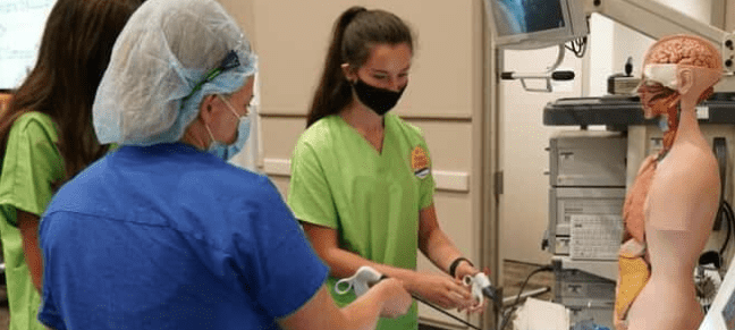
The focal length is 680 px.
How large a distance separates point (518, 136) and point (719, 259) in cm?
257

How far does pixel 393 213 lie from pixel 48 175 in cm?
69

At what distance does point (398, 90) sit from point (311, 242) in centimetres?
39

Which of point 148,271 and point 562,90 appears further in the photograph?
point 562,90

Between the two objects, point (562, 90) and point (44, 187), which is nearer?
point (44, 187)

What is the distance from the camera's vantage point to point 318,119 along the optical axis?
63.1 inches

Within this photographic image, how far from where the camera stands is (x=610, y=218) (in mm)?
1861

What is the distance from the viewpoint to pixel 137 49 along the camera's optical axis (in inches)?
35.1

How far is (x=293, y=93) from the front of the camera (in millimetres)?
3354

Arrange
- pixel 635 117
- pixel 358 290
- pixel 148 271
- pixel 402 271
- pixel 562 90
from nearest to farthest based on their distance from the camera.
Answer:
pixel 148 271 < pixel 358 290 < pixel 402 271 < pixel 635 117 < pixel 562 90

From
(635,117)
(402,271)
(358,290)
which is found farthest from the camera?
(635,117)

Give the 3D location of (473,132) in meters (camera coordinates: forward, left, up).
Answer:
(2.88, -0.45, 0.14)

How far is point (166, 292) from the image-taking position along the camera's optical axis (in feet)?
2.73

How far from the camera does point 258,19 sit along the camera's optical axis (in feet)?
11.1

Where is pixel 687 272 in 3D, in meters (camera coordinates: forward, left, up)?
(1.20, -0.59, -0.20)

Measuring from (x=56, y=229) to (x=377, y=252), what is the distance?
0.77m

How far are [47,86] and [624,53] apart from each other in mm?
3360

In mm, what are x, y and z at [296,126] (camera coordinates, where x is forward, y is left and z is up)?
(3386, 344, 189)

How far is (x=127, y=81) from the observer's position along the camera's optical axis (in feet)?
2.93

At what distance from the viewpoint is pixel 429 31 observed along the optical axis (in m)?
2.88

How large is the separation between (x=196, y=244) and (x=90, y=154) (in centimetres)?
55

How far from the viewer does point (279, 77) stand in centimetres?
338

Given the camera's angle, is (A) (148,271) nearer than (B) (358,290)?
Yes
